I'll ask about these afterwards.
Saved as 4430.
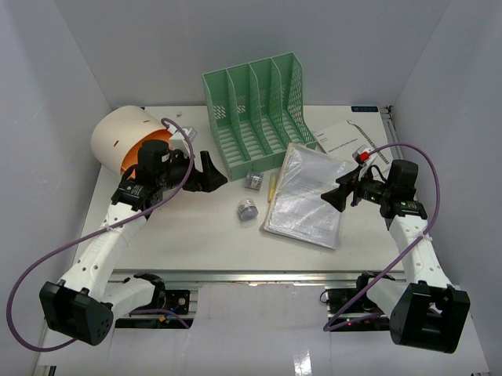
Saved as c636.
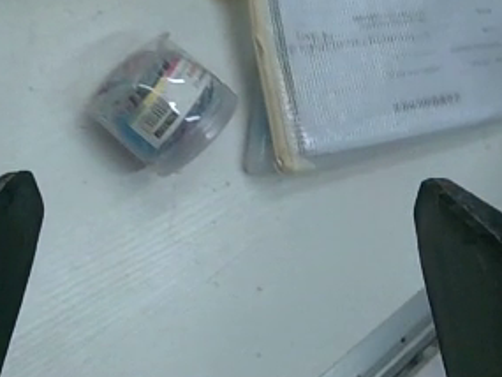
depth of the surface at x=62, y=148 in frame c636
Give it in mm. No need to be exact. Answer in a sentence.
In camera coordinates, the surface at x=62, y=148 in frame c636 has a depth of 361 millimeters.

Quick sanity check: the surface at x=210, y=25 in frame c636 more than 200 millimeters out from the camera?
Yes

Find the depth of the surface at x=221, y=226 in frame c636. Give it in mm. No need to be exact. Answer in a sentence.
From where the picture was taken, the surface at x=221, y=226 in frame c636 is about 406 millimeters away.

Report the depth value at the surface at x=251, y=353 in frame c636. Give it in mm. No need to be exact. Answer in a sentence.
The z-distance from the camera to the surface at x=251, y=353 in frame c636 is 414 millimeters.

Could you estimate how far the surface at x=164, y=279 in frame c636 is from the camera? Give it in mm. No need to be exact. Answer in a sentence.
The estimated depth of the surface at x=164, y=279 in frame c636 from the camera is 389 millimeters.

